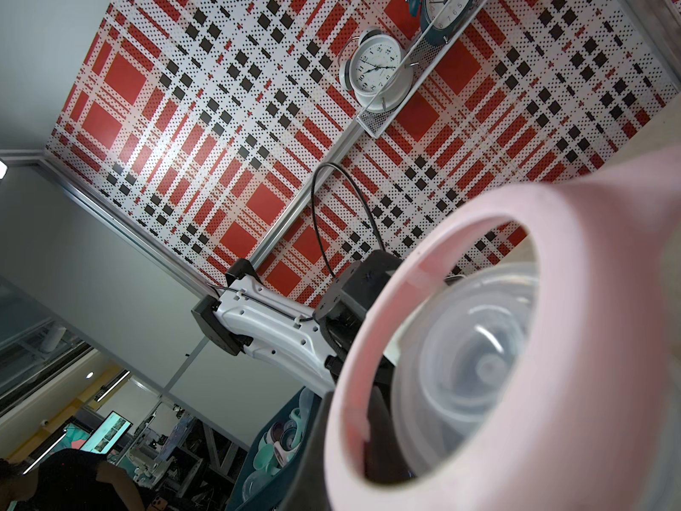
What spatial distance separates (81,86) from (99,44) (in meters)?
0.100

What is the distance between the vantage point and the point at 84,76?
66.2cm

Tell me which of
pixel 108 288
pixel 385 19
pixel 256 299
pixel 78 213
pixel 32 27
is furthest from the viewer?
pixel 108 288

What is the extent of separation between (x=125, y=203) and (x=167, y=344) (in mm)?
409

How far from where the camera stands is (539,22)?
537mm

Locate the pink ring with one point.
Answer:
(610,335)

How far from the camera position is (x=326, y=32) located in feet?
1.906

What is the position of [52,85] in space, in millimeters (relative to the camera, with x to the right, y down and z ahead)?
(-653, -360, 667)

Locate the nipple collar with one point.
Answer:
(469, 367)

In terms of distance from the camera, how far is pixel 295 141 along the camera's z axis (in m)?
0.663

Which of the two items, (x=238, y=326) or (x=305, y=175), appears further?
(x=305, y=175)

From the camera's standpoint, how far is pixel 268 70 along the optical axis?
618 mm

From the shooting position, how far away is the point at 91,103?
68.0 cm

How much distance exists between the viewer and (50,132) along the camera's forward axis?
725mm

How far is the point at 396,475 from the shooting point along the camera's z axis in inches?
2.47

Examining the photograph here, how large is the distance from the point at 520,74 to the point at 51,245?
122.7 centimetres

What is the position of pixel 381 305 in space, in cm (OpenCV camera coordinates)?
(1.6, 1.8, 10.7)

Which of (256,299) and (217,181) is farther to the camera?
(217,181)

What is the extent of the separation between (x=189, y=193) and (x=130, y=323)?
1.459 feet
